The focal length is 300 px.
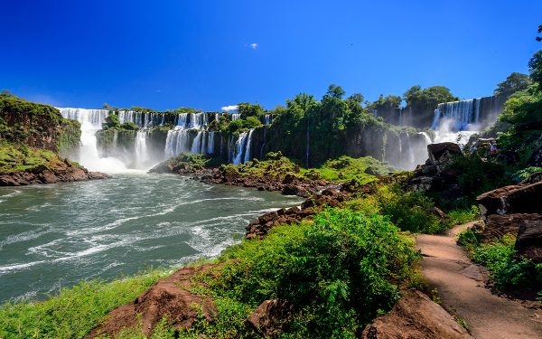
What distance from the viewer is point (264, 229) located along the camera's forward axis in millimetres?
13828

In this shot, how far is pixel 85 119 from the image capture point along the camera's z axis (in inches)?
2768

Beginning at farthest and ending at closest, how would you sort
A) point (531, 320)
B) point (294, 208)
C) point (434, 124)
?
1. point (434, 124)
2. point (294, 208)
3. point (531, 320)

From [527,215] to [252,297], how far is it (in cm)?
667

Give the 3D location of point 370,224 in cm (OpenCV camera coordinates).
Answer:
(195, 108, 584)

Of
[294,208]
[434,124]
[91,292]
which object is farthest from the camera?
[434,124]

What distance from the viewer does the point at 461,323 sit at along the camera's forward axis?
171 inches

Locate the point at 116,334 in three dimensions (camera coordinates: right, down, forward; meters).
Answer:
(-2.65, 2.81, 5.10)

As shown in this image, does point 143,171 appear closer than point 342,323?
No

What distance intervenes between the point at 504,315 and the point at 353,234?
2437 millimetres

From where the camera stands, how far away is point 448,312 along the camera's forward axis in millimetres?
4672

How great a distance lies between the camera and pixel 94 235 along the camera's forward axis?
617 inches

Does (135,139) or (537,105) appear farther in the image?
(135,139)

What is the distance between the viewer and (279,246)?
272 inches

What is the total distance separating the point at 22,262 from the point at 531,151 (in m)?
22.0

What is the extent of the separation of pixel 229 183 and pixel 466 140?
36.5m

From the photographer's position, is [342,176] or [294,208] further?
[342,176]

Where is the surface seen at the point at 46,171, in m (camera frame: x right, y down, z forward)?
(-29.46, 0.24, 39.19)

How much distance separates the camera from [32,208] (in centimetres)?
2292

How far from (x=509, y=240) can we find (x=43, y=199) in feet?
108

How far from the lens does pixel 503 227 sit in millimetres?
7148

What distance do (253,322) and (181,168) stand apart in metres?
56.7

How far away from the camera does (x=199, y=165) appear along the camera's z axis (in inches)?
2354
